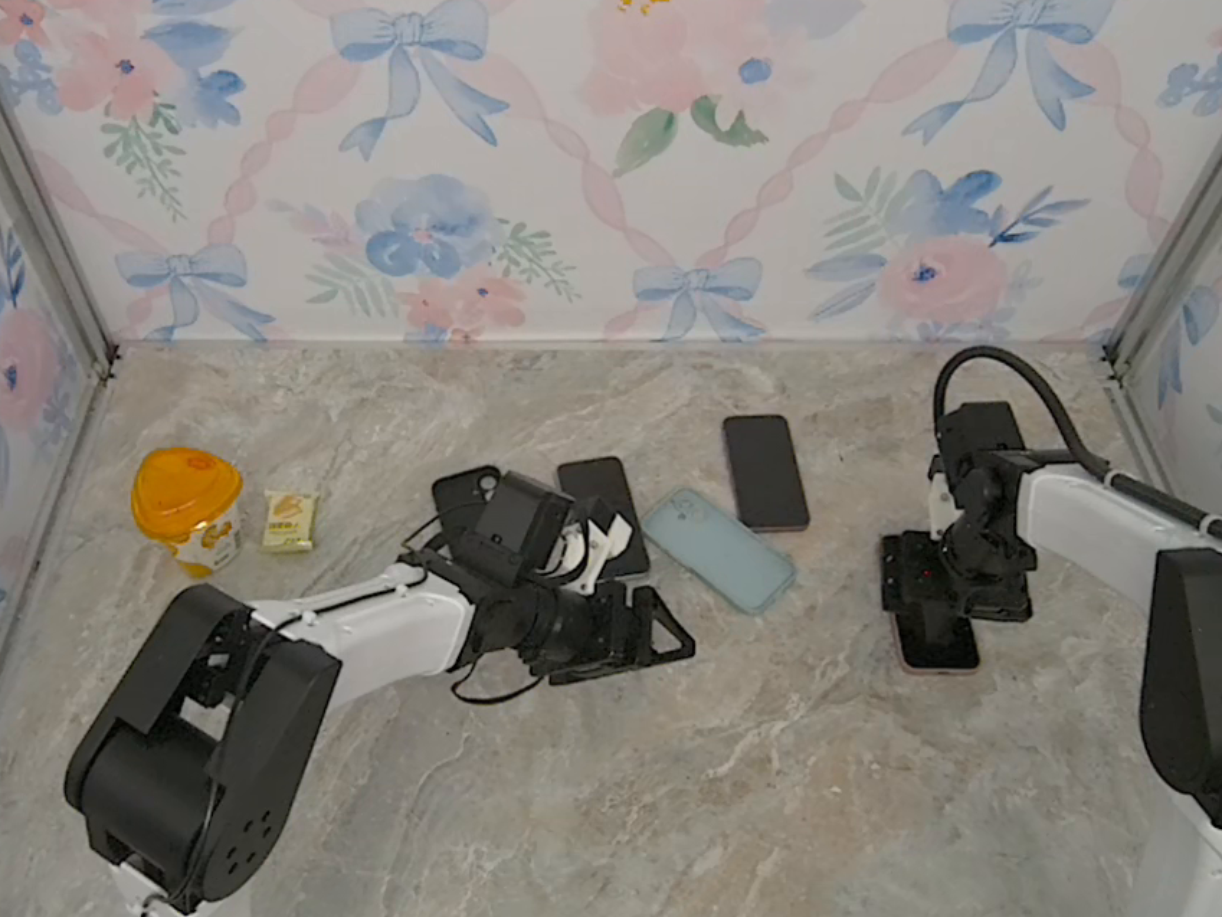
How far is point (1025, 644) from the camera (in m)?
1.00
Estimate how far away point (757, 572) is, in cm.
105.2
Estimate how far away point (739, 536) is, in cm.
106.7
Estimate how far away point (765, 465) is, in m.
1.12
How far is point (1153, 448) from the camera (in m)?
1.21
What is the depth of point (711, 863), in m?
0.87
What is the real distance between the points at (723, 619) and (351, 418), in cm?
45.6
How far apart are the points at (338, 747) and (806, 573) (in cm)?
47.0
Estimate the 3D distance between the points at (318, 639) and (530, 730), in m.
0.43
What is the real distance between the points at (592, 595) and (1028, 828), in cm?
41.8
